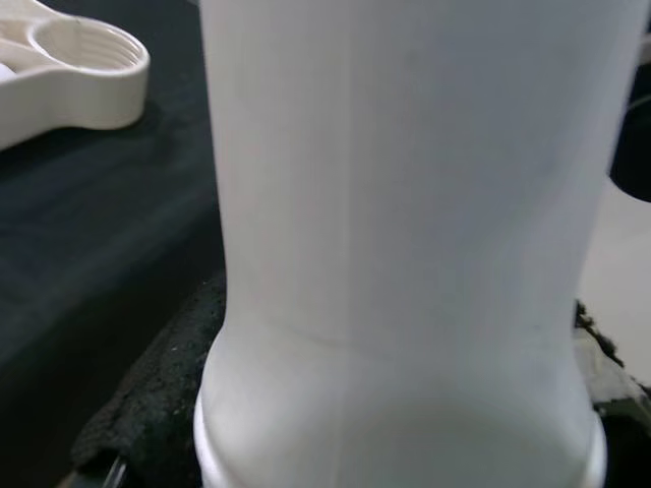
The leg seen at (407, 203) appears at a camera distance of 0.05 m.
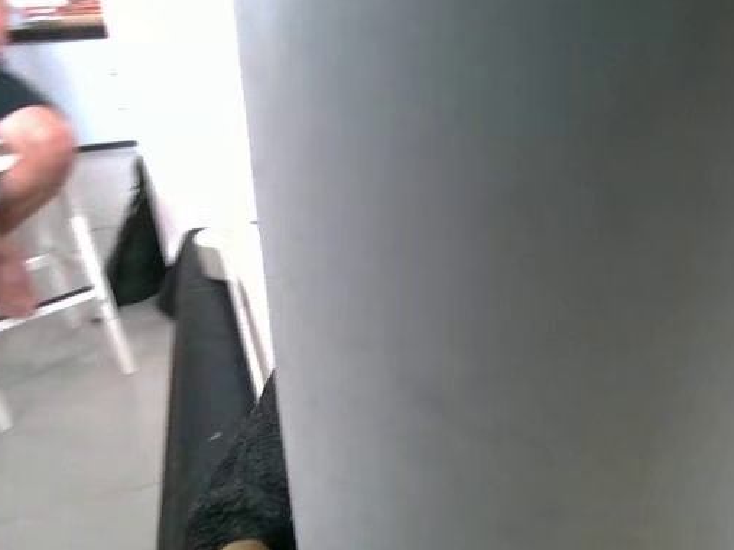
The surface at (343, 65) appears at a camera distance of 0.05 m.
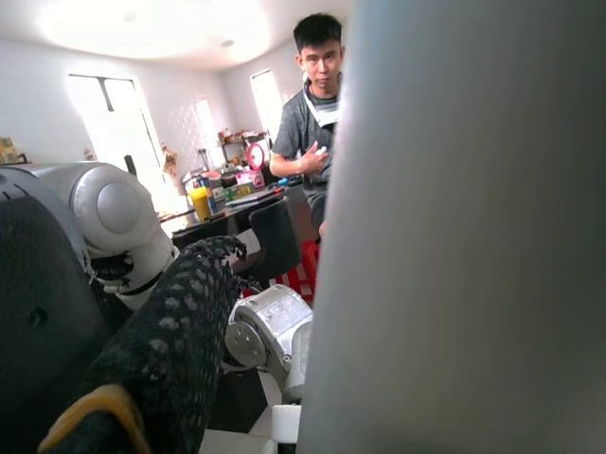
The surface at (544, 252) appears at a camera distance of 0.06 m.
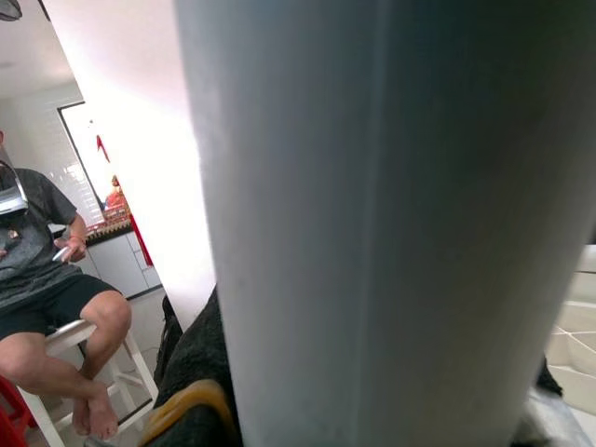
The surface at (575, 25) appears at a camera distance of 0.04 m.
